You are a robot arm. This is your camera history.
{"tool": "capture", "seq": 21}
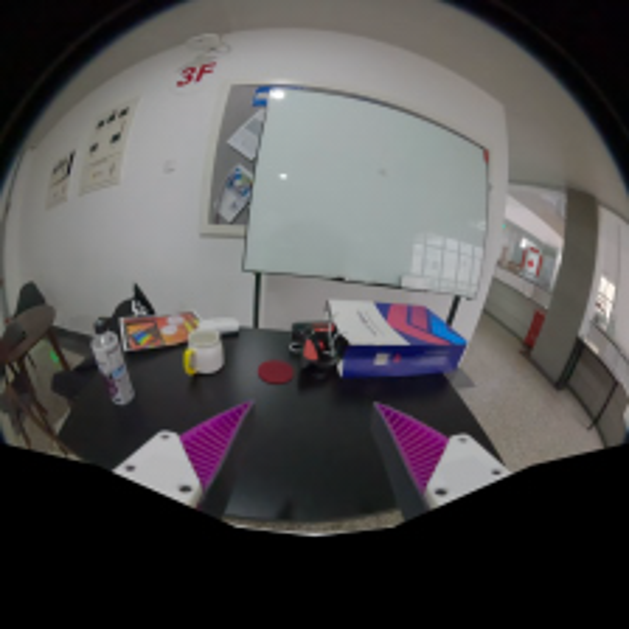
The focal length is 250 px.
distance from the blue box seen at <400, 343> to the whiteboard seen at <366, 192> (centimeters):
67.9
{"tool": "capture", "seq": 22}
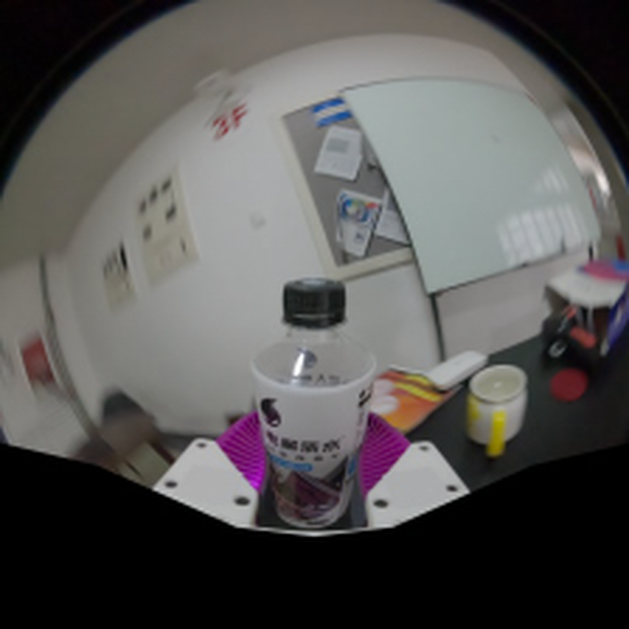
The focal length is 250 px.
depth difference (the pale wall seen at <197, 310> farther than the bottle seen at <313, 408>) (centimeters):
136.3
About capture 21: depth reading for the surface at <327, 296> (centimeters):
153.8
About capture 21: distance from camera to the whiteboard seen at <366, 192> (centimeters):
93.7
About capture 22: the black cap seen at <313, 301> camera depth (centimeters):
9.7
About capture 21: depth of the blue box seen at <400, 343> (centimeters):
60.5
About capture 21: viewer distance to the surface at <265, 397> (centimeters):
51.5
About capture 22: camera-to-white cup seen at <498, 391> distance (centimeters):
24.3
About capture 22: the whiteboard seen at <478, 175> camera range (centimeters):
60.0
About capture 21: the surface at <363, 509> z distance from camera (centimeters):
29.1
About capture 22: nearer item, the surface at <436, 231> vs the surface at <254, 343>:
surface at <436, 231>
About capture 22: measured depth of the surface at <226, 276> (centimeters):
135.2
